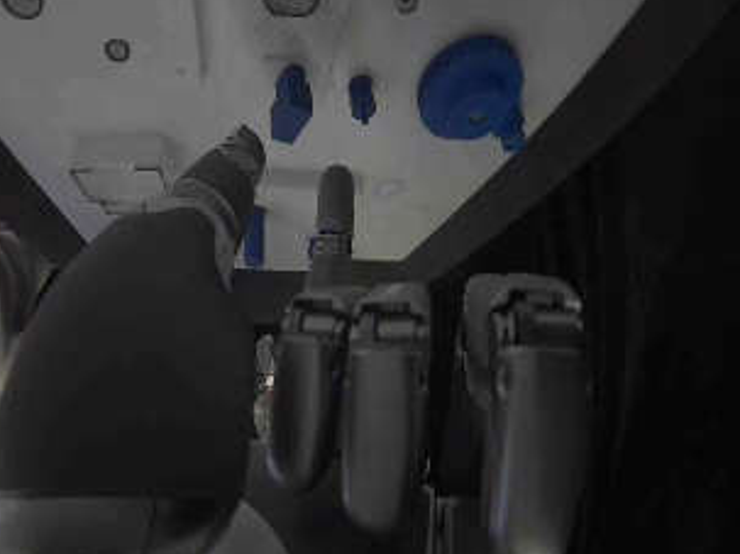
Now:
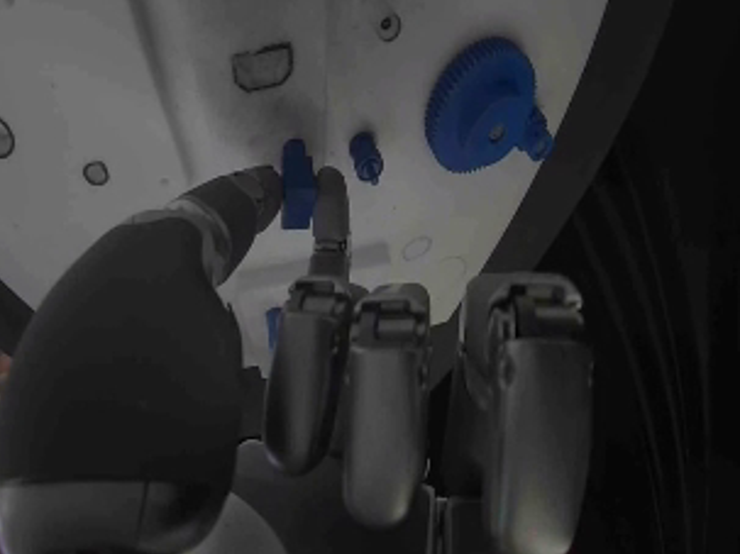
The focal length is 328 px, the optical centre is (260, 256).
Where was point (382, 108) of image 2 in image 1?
[385, 62]
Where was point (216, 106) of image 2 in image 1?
[242, 18]
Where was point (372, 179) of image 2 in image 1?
[363, 119]
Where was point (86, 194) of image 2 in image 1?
[105, 68]
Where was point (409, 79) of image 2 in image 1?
[413, 45]
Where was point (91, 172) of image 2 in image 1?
[113, 48]
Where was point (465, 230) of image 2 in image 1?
[433, 186]
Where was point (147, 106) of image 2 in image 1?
[180, 2]
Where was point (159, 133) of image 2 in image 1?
[186, 28]
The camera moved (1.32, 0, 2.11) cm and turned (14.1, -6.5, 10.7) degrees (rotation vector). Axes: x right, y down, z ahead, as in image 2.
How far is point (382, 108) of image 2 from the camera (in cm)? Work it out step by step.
In image 1: (385, 62)
Lens distortion: too large to triangulate
Depth by eye ≈ 14.1 cm
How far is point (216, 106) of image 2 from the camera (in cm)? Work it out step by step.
In image 1: (242, 18)
Lens distortion: too large to triangulate
Depth by eye ≈ 12.4 cm
